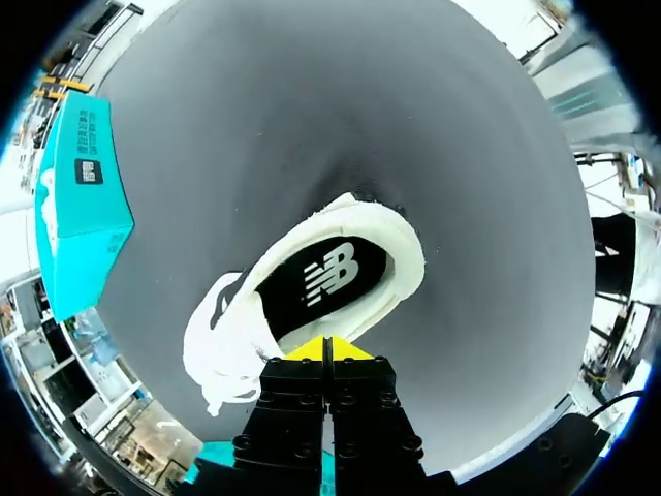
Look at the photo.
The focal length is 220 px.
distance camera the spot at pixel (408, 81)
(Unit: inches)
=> ~6.8 inches
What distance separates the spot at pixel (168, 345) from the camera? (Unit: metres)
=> ~0.255 metres
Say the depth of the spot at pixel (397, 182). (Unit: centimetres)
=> ~19.5 centimetres
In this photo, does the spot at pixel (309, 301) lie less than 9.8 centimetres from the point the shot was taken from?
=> no
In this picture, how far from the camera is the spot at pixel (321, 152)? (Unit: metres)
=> ~0.195 metres
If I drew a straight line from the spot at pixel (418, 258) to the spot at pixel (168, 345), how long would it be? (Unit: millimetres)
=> ~364 millimetres
